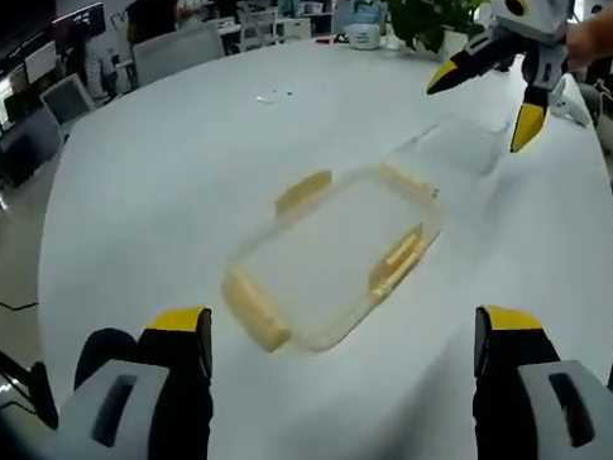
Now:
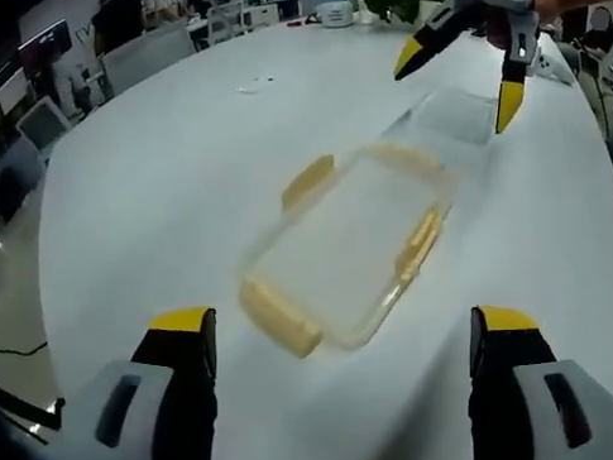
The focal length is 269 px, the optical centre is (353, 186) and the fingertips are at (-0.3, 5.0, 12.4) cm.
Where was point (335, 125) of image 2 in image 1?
[342, 143]
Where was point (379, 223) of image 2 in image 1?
[365, 238]
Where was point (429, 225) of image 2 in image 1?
[408, 247]
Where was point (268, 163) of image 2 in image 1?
[272, 171]
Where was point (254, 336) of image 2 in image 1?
[232, 326]
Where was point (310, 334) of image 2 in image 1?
[277, 330]
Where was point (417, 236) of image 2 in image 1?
[394, 256]
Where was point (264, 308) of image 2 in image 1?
[243, 302]
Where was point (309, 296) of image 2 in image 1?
[287, 297]
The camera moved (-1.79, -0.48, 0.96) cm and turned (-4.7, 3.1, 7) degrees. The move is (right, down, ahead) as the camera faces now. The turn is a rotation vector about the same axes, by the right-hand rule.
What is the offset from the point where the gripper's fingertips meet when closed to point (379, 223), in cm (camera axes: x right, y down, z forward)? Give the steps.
Match in image 1: (365, 238)
Lens distortion: small
Without the rotation = (365, 238) rotated by (4.7, -3.1, -7) degrees = (355, 214)
Disparity in x = 355 - 379 = -24 px
Pixels from centre = 355 - 353 = 2 px
Depth = (focal length * move right - pixels from centre * move ahead) / disparity = (269 * (-1.79) - 2 * 0.96) / (-24) = (-481.51 - 1.92) / (-24) = -483.43 / (-24) = 20.1 cm
Right of the camera = (x - centre x) * depth / focal length = (379 - 353) * 20.1 / 269 = 1.9 cm
Down from the camera = (y - centre y) * depth / focal length = (223 - 186) * 20.1 / 269 = 2.8 cm
Offset = (right, down, depth) - fingertips = (1.9, 2.8, 20.1) - (-0.3, 5.0, 12.4) = (2.2, -2.2, 7.7) cm
Between the fingers? no
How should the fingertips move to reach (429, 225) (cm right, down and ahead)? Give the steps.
Match in image 1: (408, 247)
Lens distortion: small
Without the rotation = (408, 247) rotated by (4.7, -3.1, -7) degrees = (398, 218)
Disparity in x = 398 - 429 = -31 px
Pixels from centre = 398 - 353 = 45 px
Depth = (focal length * move right - pixels from centre * move ahead) / disparity = (269 * (-1.79) - 45 * 0.96) / (-31) = (-481.51 - 43.2) / (-31) = -524.71 / (-31) = 16.9 cm
Right of the camera = (x - centre x) * depth / focal length = (429 - 353) * 16.9 / 269 = 4.8 cm
Down from the camera = (y - centre y) * depth / focal length = (225 - 186) * 16.9 / 269 = 2.5 cm
Offset = (right, down, depth) - fingertips = (4.8, 2.5, 16.9) - (-0.3, 5.0, 12.4) = (5.1, -2.5, 4.5) cm
Between the fingers? no
